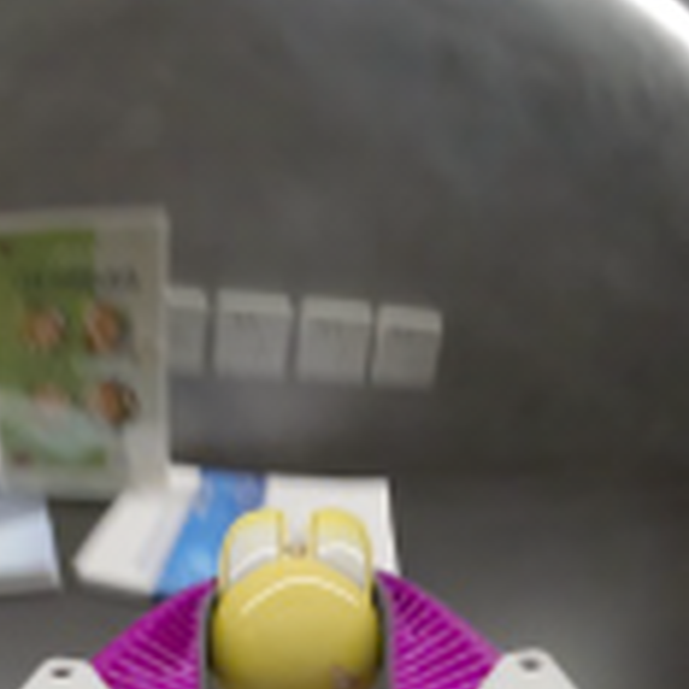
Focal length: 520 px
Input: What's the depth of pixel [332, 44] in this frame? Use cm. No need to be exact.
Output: about 57 centimetres
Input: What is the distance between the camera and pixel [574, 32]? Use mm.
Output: about 658 millimetres
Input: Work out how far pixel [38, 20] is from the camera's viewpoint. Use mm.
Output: about 452 millimetres
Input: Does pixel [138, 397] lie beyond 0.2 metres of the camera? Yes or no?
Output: yes
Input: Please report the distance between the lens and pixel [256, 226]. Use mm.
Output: about 596 millimetres
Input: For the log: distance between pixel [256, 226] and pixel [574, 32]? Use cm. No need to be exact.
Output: about 62 centimetres
